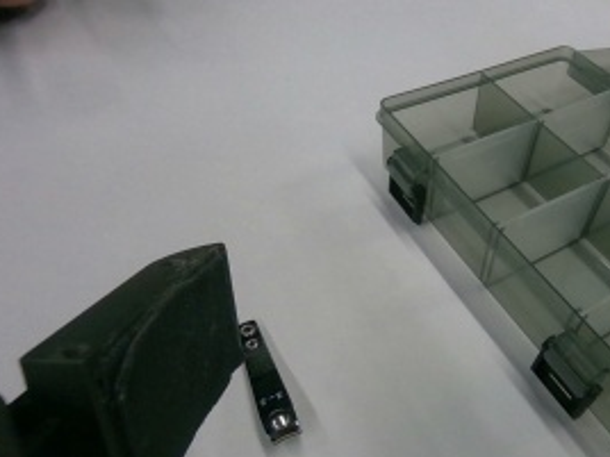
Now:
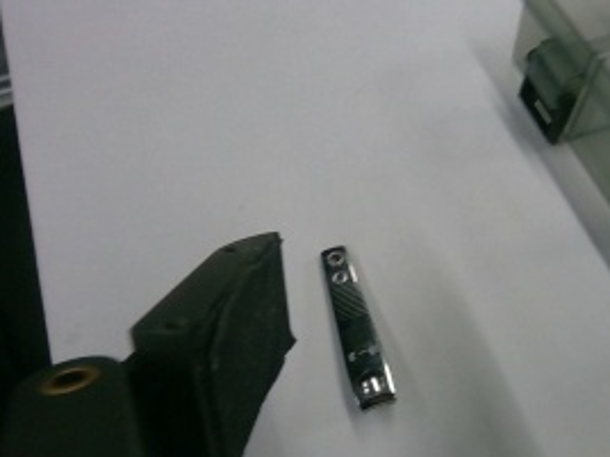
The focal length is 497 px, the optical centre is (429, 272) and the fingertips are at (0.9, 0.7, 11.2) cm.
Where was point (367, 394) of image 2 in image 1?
[276, 429]
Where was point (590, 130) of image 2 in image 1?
[446, 211]
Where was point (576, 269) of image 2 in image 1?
[445, 316]
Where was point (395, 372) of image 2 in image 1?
[300, 410]
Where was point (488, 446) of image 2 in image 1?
out of view
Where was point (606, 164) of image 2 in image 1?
[459, 234]
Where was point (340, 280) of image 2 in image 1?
[252, 346]
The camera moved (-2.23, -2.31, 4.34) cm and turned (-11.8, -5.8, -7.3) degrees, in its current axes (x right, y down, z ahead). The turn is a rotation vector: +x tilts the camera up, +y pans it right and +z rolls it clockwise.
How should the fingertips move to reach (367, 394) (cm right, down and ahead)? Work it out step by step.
Same point in image 1: (276, 429)
Lens distortion: small
Corrected for the turn = (276, 429) rotated by (11.8, 5.8, 7.3) degrees = (323, 303)
Shift in y = 303 - 394 = -91 px
Pixels from centre = 303 - 272 = 31 px
Depth = (focal length * move down - pixels from centre * move ahead) / shift = (497 * (-2.31) - 31 * 4.34) / (-91) = (-1148.07 - 134.54) / (-91) = -1282.61 / (-91) = 14.1 cm
Right of the camera = (x - centre x) * depth / focal length = (367 - 429) * 14.1 / 497 = -1.8 cm
Down from the camera = (y - centre y) * depth / focal length = (394 - 272) * 14.1 / 497 = 3.5 cm
Offset = (right, down, depth) - fingertips = (-1.8, 3.5, 14.1) - (0.9, 0.7, 11.2) = (-2.7, 2.8, 2.9) cm
Would closing now pinch that exact spot? no
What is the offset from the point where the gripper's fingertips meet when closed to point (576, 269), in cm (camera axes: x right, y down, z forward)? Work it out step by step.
Same point in image 1: (445, 316)
Lens distortion: small
Corrected for the turn = (445, 316) rotated by (11.8, 5.8, 7.3) degrees = (497, 218)
Shift in x = 497 - 576 = -79 px
Pixels from centre = 497 - 429 = 68 px
Depth = (focal length * move right - pixels from centre * move ahead) / shift = (497 * (-2.23) - 68 * 4.34) / (-79) = (-1108.31 - 295.12) / (-79) = -1403.43 / (-79) = 17.8 cm
Right of the camera = (x - centre x) * depth / focal length = (576 - 429) * 17.8 / 497 = 5.3 cm
Down from the camera = (y - centre y) * depth / focal length = (269 - 272) * 17.8 / 497 = -0.1 cm
Offset = (right, down, depth) - fingertips = (5.3, -0.1, 17.8) - (0.9, 0.7, 11.2) = (4.4, -0.8, 6.6) cm
Would closing now pinch that exact spot? no
